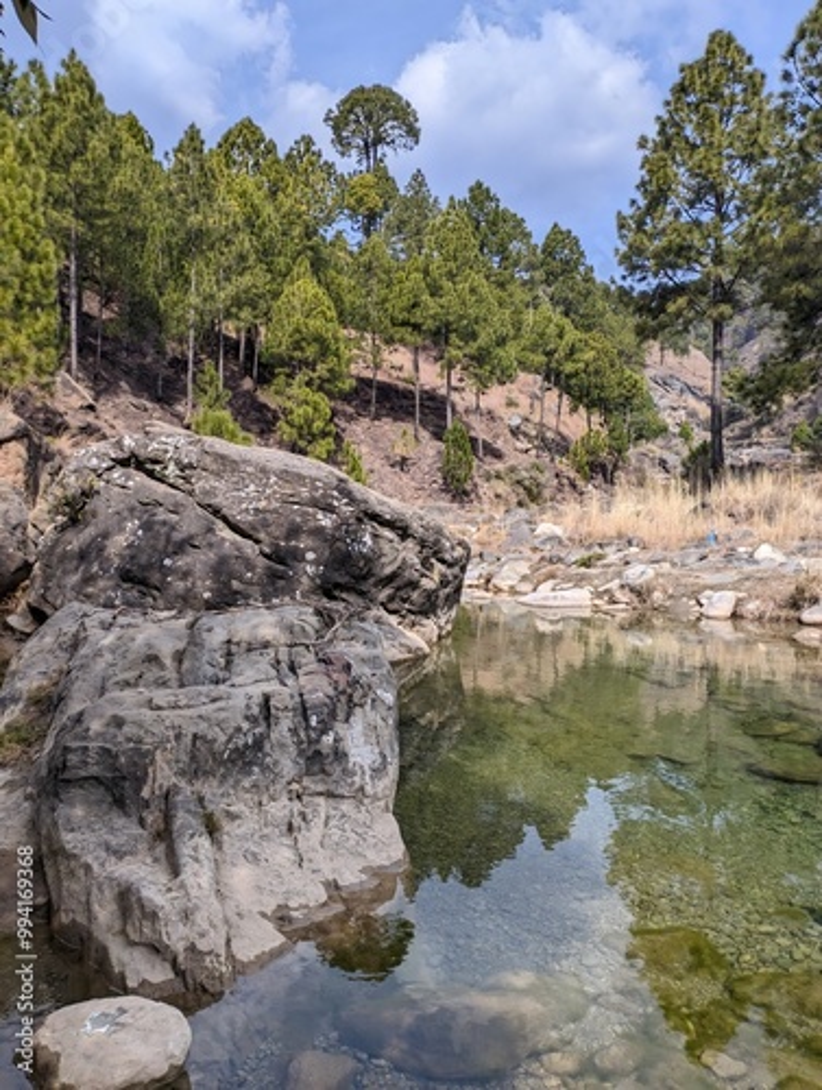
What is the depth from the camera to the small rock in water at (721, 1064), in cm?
262.9
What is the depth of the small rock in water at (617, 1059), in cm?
264.2
